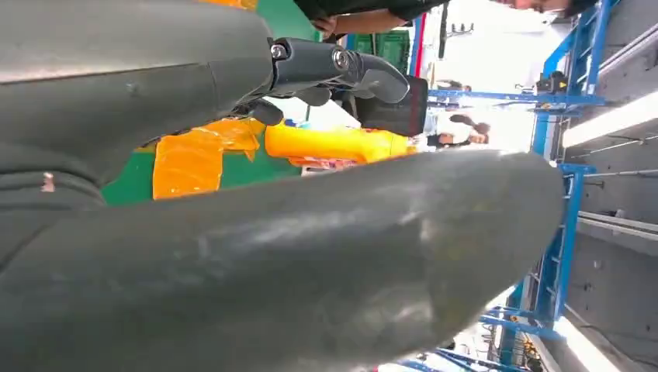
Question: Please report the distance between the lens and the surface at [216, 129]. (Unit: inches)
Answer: Maybe 18.8 inches.

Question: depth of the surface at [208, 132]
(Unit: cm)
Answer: About 46.0 centimetres.

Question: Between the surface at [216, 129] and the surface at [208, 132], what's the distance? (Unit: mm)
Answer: It's about 20 millimetres.

